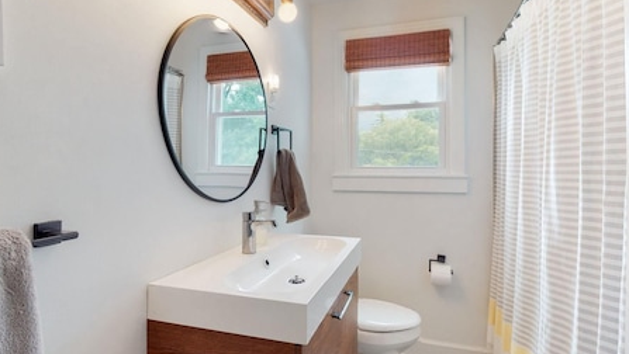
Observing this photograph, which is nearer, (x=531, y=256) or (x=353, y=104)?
(x=531, y=256)

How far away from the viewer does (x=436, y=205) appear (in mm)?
2229

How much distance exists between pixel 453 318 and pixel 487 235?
0.60 m

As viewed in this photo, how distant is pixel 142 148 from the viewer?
1.00 m

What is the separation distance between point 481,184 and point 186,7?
195 centimetres

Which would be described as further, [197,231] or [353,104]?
[353,104]

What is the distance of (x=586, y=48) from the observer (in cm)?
96

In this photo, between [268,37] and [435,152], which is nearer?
[268,37]

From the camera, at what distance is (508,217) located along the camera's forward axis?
176cm

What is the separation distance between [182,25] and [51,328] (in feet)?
3.10

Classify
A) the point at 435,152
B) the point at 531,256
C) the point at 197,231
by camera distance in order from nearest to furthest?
1. the point at 197,231
2. the point at 531,256
3. the point at 435,152

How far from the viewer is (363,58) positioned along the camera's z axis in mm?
2319

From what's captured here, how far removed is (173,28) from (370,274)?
195 cm

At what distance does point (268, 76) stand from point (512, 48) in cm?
132

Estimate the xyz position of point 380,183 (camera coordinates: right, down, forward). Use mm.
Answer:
(467, 43, 2329)

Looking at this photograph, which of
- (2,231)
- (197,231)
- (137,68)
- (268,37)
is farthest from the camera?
(268,37)

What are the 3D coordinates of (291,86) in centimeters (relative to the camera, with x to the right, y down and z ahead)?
(-14, -58, 210)

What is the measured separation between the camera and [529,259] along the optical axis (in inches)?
58.3

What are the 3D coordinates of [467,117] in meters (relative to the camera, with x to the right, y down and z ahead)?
(1.02, -0.40, 2.18)

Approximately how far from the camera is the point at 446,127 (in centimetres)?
223

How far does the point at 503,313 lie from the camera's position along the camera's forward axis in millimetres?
1809

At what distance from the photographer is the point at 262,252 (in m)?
1.48

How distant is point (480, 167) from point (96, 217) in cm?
211
